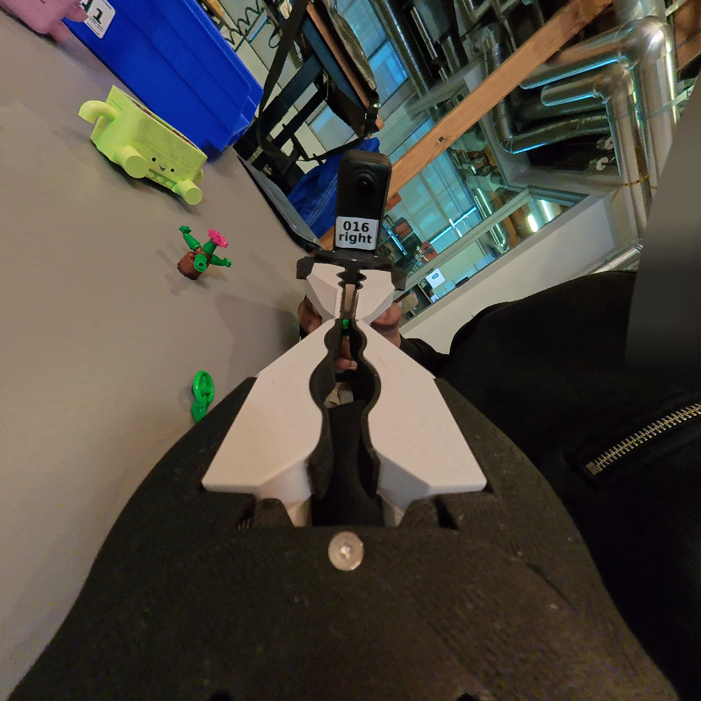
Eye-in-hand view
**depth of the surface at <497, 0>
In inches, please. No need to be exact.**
Approximately 111 inches

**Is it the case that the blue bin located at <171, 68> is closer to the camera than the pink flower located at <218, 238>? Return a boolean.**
False

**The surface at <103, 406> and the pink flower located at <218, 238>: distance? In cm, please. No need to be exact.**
Approximately 13 centimeters

